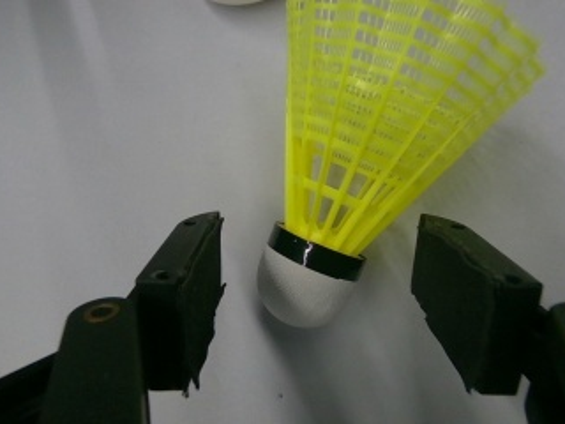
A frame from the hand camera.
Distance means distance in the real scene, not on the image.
**Question:** Please compute the straight-line distance between the spot at (375,112) and the spot at (97,202). Reply in plain English.
**Answer:** I get 10.9 centimeters.

**Question:** What's the straight distance from the spot at (532,325) over to the spot at (343,181)? Reply in plain English.
**Answer:** Roughly 4.6 centimeters in a straight line.

**Question:** How far is the spot at (75,110) from the spot at (355,170)? Reply in plain English.
**Answer:** Close to 12.9 centimeters.

**Question:** Distance of the spot at (431,278) from the lens? Reply in plain English.
**Answer:** Close to 8.4 centimeters.

**Question:** Pick the farther one: the spot at (75,110) or the spot at (355,170). Reply in plain English.
**Answer:** The spot at (75,110) is more distant.

